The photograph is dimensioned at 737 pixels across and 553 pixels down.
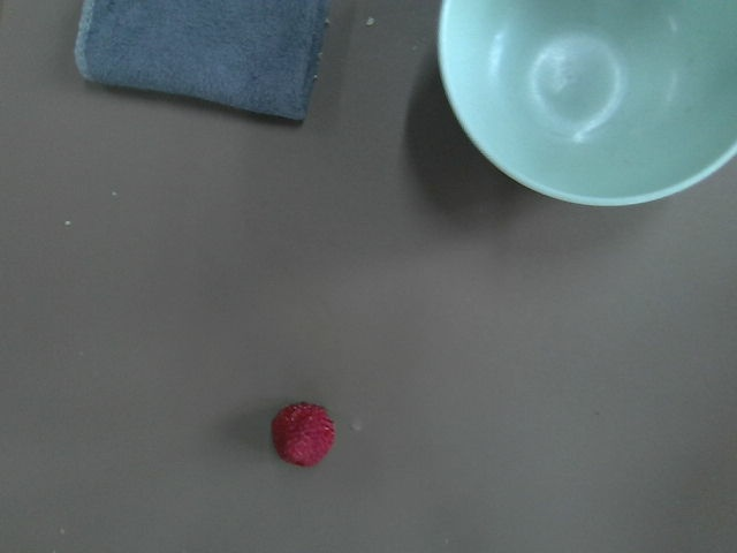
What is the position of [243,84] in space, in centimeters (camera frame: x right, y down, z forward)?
(-6.4, -9.6, 26.8)

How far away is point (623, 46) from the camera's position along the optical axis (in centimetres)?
25.7

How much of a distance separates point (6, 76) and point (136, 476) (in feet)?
0.740

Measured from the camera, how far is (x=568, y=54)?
0.261 metres

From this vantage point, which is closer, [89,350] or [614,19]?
[614,19]

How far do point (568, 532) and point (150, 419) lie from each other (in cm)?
22.8

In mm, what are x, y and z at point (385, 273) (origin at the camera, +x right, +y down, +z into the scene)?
(8, -1, 274)

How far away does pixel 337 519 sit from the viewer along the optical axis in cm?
28.2

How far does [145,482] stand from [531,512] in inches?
8.11

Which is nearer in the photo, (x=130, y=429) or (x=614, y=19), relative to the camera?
(x=614, y=19)

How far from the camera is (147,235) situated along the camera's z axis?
28.2cm

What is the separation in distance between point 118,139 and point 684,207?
29.0 cm

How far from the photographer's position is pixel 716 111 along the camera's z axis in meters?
0.226

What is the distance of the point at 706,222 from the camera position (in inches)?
10.28

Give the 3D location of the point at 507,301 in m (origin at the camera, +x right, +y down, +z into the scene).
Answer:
(0.070, 0.013, 0.270)

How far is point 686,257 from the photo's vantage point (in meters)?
0.263

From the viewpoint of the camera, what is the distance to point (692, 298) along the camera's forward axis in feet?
0.864

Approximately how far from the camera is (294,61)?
0.266 meters

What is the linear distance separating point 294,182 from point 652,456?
0.752ft

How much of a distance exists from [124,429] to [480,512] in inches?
7.67
